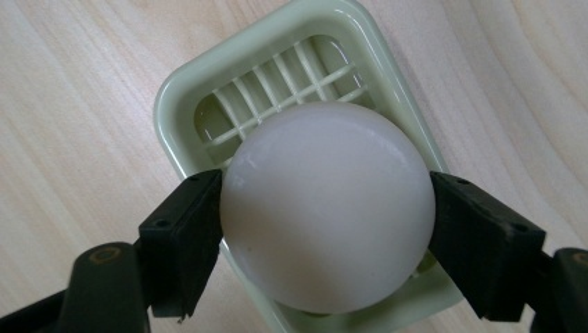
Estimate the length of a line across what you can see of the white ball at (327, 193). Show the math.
Actual size ≈ 5.5 cm
Edges: (327, 103), (327, 312)
Size in pixels = 312 - 103 = 209 px
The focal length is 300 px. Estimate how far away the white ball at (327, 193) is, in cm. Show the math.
Distance from the camera = focal length · actual size / size in pixels = 300 · 5.5 / 209 = 7.9 cm
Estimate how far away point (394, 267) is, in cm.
7.9
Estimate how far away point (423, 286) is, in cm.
11.5
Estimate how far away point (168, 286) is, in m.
0.068
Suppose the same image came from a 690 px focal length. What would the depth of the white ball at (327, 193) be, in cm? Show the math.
Distance from the camera = focal length · actual size / size in pixels = 690 · 5.5 / 209 = 18.2 cm
